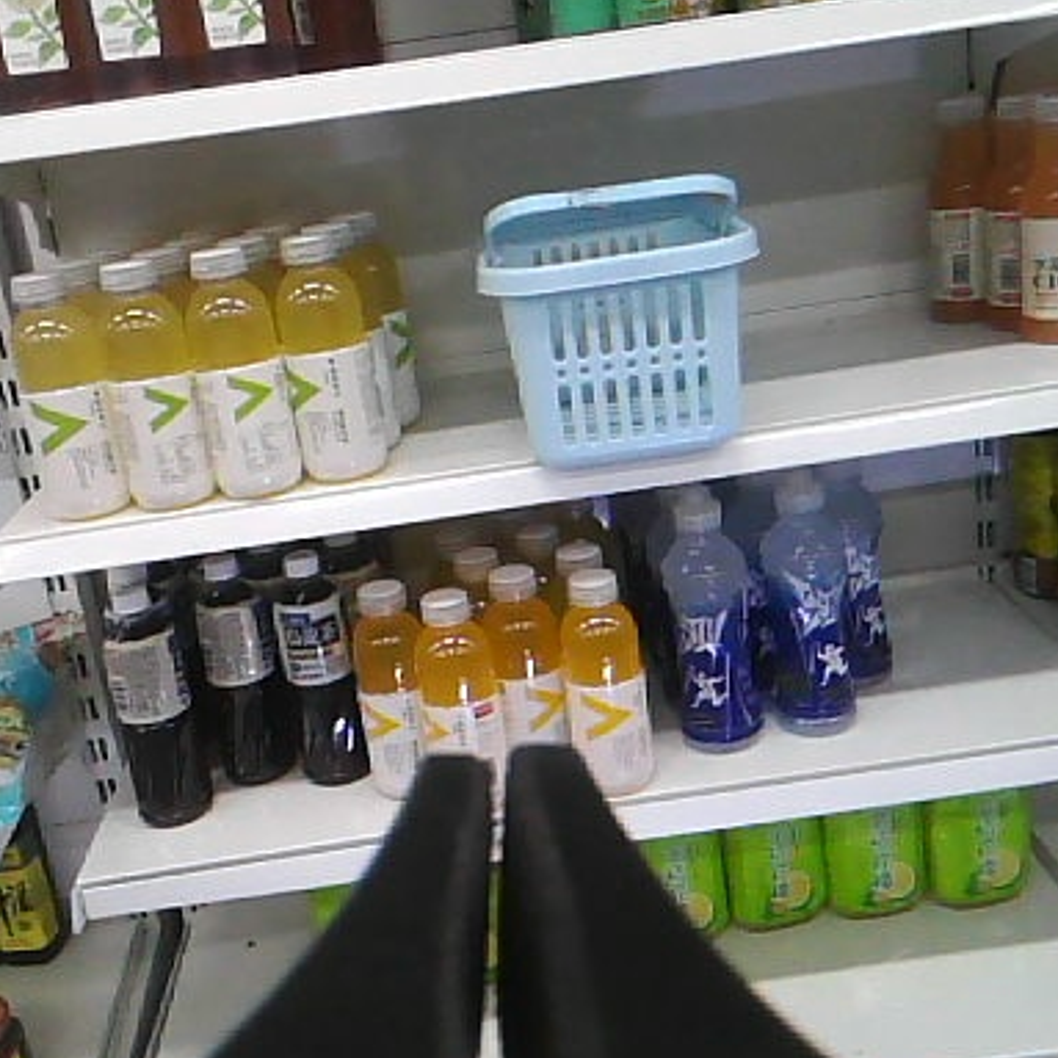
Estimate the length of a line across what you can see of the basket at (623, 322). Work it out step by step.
Actual span: about 15.8 cm
Endpoints: (510, 337), (735, 308)
Apparent span = sqrt((735 - 510)^2 + (337 - 308)^2) = 227 px
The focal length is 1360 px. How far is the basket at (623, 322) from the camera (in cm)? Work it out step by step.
Distance = focal length * actual span / apparent span = 1360 * 15.8 / 227 = 94.7 cm
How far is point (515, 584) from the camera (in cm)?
111.3
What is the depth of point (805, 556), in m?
1.133
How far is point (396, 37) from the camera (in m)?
1.246
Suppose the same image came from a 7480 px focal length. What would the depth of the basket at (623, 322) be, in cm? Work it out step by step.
Distance = focal length * actual span / apparent span = 7480 * 15.8 / 227 = 520.6 cm
